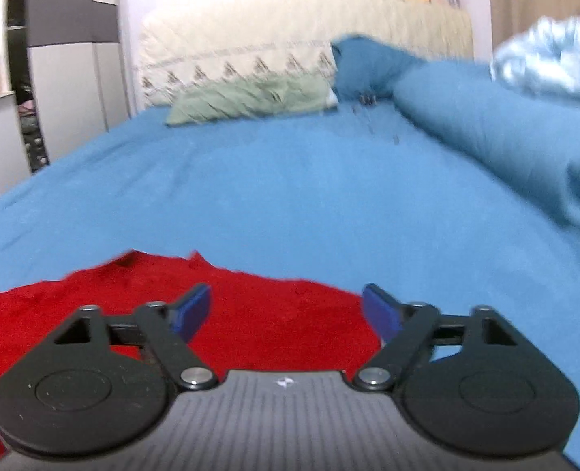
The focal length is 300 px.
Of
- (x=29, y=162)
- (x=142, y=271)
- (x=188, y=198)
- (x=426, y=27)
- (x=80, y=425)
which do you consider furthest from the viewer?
(x=426, y=27)

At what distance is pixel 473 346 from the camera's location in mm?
65

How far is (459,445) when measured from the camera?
36 millimetres

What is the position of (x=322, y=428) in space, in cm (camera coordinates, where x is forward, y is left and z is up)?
(4.5, -0.6, -3.4)

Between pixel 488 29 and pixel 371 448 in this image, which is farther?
pixel 488 29

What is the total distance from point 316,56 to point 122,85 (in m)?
1.08

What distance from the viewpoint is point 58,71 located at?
80.7 cm

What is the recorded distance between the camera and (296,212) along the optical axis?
1.547 ft

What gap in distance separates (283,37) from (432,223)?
123.1cm

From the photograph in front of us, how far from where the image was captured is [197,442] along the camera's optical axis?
0.132ft

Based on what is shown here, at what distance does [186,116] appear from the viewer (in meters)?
1.03

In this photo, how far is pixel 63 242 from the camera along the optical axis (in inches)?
15.58

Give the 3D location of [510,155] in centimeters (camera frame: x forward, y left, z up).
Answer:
(45.1, -43.1, 15.0)

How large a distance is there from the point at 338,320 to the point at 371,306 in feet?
0.52

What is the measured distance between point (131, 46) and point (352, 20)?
3.960ft

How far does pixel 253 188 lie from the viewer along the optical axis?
55.3cm

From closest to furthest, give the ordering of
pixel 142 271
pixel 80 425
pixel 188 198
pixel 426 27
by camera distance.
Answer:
pixel 80 425 < pixel 142 271 < pixel 188 198 < pixel 426 27

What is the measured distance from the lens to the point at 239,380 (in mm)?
58

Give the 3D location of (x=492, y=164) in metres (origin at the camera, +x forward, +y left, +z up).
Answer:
(0.513, -0.426, 0.144)

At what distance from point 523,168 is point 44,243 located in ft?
2.84

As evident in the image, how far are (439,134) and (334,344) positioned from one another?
0.71 meters
